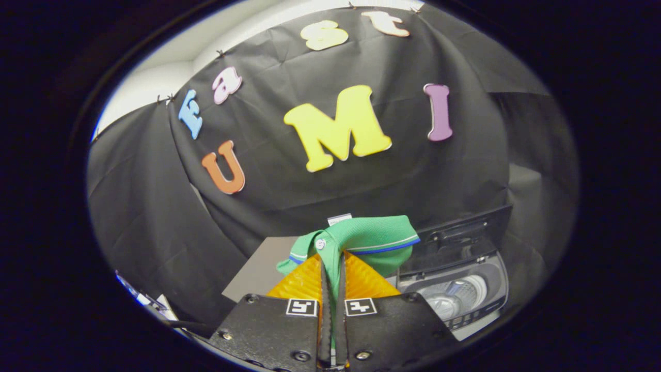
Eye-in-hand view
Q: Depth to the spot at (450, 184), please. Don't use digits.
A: seventy centimetres
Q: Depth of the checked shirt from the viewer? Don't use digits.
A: no checked shirt visible
